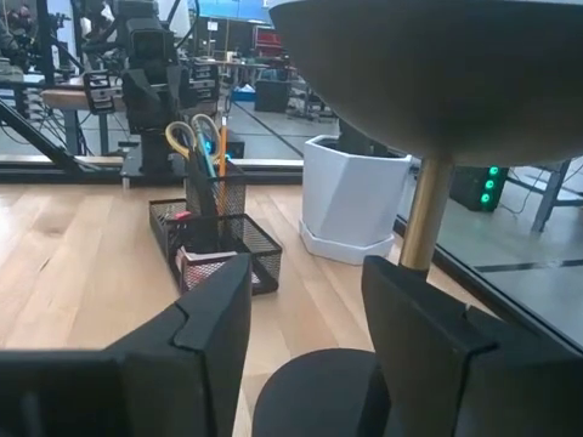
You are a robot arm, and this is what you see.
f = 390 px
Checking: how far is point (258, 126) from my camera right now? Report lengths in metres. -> ~4.32 m.
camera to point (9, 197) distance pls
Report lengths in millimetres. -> ~602 mm.
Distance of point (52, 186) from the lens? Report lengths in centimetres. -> ~66 cm.
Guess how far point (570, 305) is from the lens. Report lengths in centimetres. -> ~217 cm.
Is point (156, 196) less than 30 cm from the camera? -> No.
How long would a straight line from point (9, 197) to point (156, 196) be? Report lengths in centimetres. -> ~23 cm.
